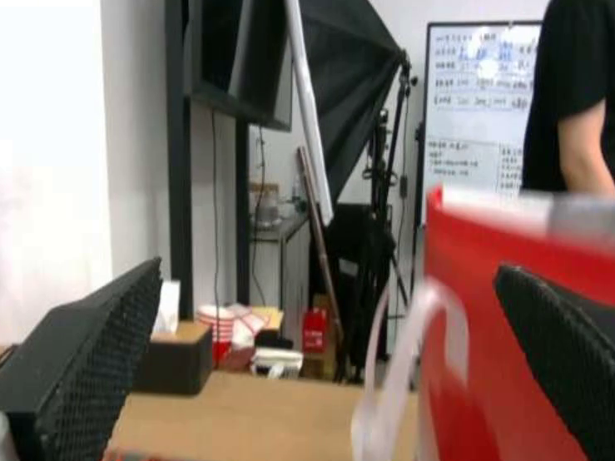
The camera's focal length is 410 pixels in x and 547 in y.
The distance from the camera to the surface at column 334, row 258 is 269.6 cm.
The distance from the camera to the surface at column 507, row 61 is 236.1 cm.
The distance from the camera to the surface at column 201, row 431 is 58.5 cm.
The distance from the camera to the surface at column 183, row 340 is 68.5 cm.
